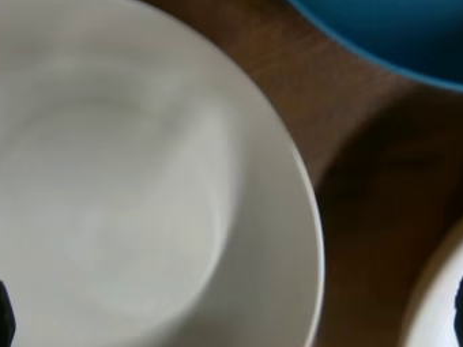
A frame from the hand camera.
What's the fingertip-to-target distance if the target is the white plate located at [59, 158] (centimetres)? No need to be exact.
15 cm.
